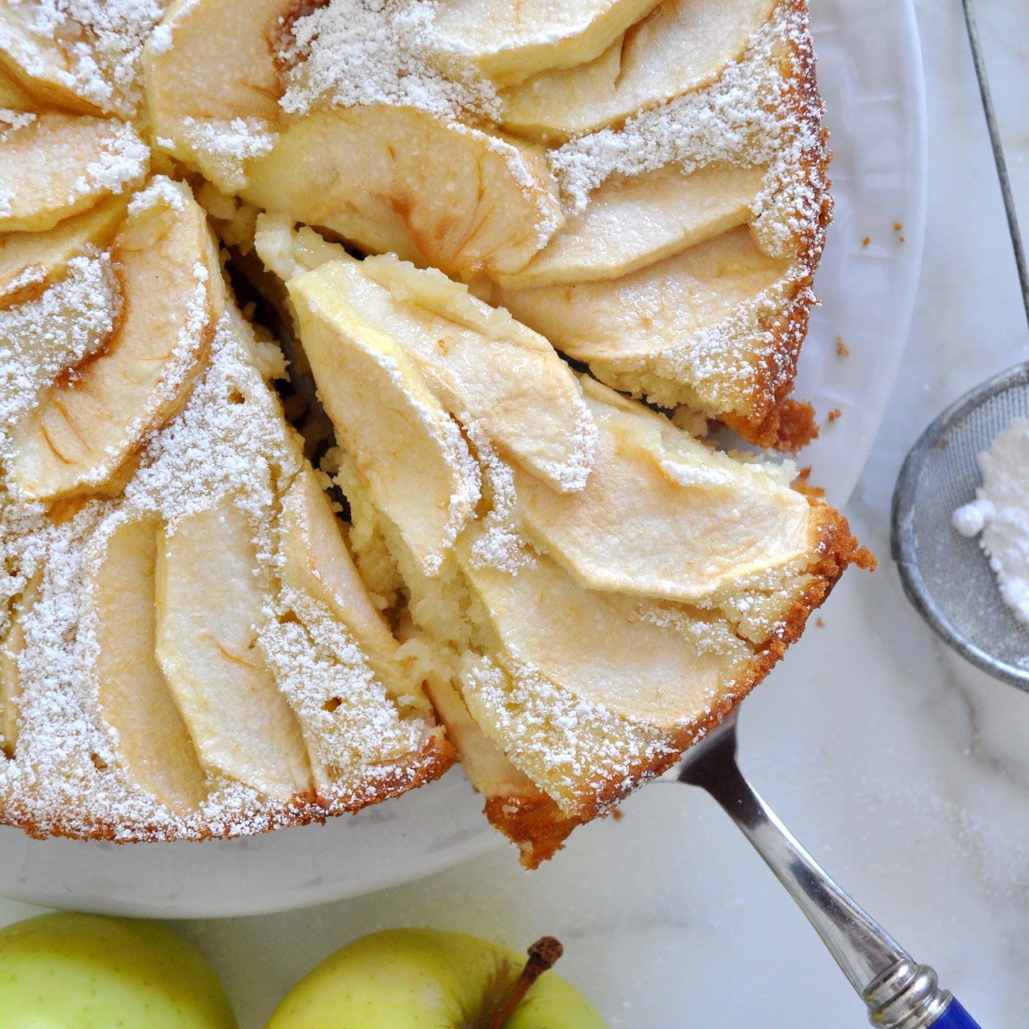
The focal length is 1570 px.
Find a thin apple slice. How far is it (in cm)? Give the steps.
Location: (132, 357)
Edge pixels: (54, 499), (203, 212)
Span in pixels = sqrt((203 - 54)**2 + (499 - 212)**2) = 323 px
Actual span ~ 5.7 cm
Distance = focal length * actual span / span in pixels = 1570 * 5.7 / 323 = 27.7 cm
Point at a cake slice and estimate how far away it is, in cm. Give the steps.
Location: (555, 557)
Edge pixels: (262, 243), (705, 727)
Span in pixels = sqrt((705 - 262)**2 + (727 - 243)**2) = 656 px
Actual span ~ 11.6 cm
Distance = focal length * actual span / span in pixels = 1570 * 11.6 / 656 = 27.8 cm
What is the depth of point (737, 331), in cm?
27.9
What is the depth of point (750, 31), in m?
0.277
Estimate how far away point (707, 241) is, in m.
0.283
